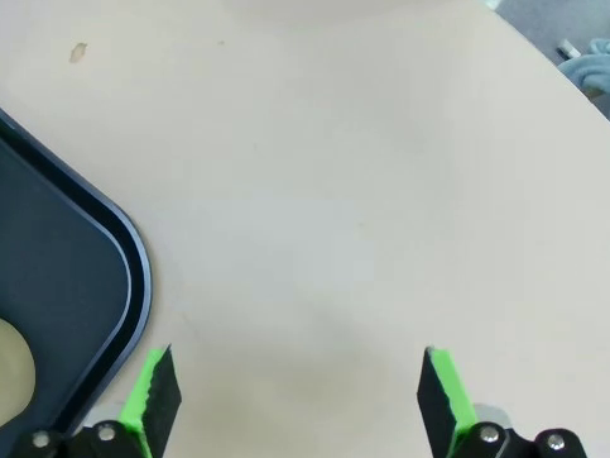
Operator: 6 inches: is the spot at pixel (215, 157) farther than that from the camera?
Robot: yes
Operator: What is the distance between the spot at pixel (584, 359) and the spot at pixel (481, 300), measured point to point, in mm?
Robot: 112 millimeters
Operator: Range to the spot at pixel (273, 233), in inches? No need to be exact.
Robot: Maybe 10 inches.
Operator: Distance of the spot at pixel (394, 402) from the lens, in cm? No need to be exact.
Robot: Roughly 26 centimeters from the viewpoint.
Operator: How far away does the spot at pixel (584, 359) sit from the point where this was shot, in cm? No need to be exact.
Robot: Somewhere near 29 centimeters.
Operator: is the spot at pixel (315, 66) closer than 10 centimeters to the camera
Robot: no
